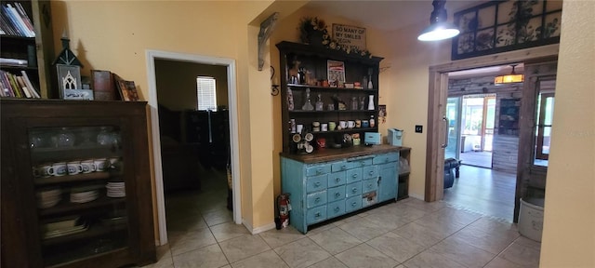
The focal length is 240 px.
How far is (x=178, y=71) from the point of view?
5418 millimetres

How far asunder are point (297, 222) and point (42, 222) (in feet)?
7.25

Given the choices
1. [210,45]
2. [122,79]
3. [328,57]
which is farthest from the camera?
[328,57]

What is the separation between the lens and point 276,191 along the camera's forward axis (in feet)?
10.2

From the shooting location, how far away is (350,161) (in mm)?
2988

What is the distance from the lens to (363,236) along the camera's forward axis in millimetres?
2666

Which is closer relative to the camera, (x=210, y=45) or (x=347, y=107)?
(x=210, y=45)

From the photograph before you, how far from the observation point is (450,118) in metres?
7.32

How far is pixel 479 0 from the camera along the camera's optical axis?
295 cm

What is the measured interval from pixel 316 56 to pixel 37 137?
2837 millimetres

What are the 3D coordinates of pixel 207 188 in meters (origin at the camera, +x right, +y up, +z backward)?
(-1.63, -0.99, -4.41)

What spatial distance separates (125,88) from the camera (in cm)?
215

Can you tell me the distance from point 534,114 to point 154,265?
4.35 metres

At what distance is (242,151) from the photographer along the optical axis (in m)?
2.88

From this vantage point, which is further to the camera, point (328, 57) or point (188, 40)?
point (328, 57)

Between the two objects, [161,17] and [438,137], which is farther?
[438,137]

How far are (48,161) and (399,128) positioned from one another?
4196 mm

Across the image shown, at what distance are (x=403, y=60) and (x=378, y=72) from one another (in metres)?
0.45

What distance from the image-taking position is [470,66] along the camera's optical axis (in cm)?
313

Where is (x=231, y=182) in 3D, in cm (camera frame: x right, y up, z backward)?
(-85, -63, -314)

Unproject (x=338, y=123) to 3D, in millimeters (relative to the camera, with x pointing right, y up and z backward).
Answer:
(607, 157, -3555)

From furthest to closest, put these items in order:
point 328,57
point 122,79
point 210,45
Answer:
point 328,57 → point 210,45 → point 122,79

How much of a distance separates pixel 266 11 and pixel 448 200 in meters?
3.72
